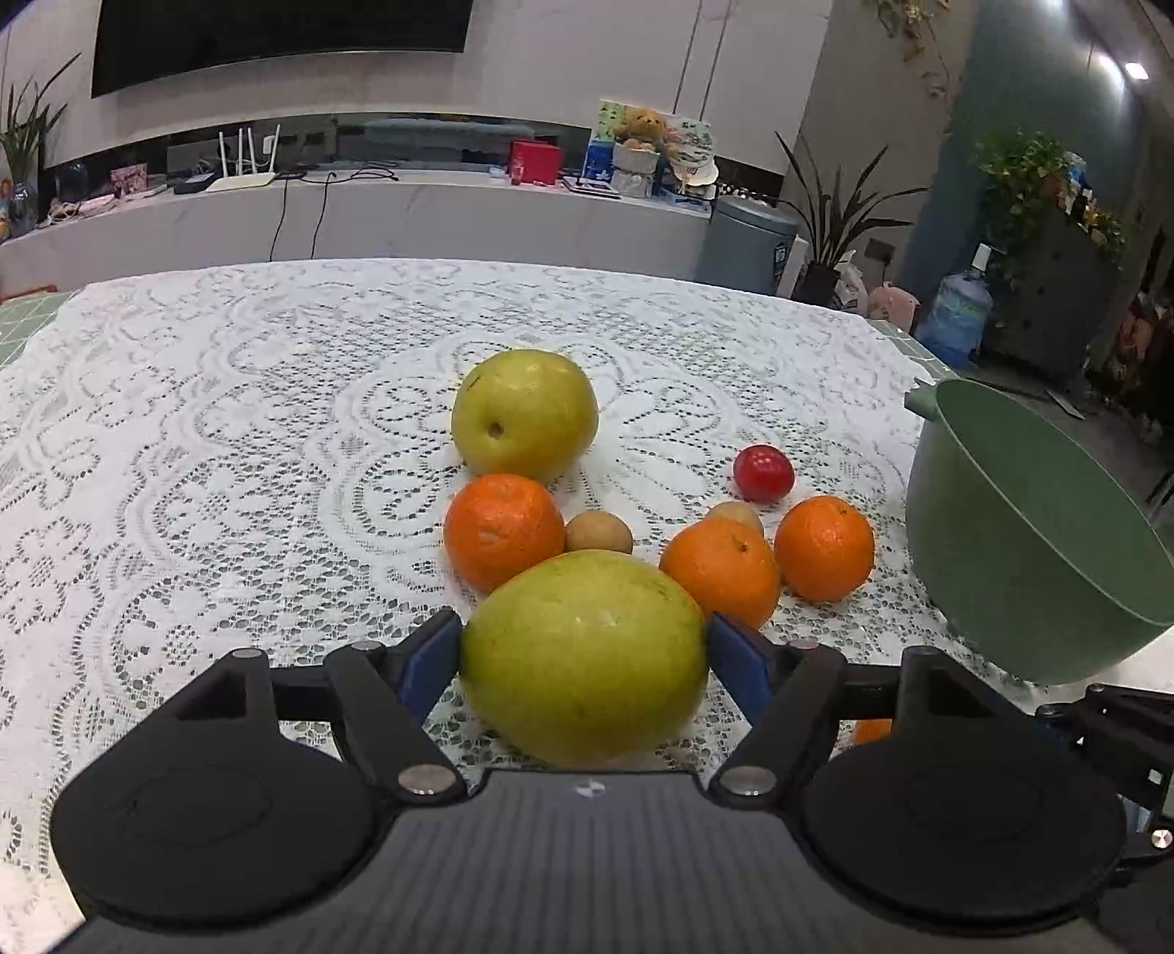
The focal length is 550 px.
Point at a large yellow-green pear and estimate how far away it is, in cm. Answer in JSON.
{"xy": [584, 655], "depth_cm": 12.0}
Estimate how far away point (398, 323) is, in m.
0.350
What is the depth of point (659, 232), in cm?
147.4
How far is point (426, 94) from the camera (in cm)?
124.7
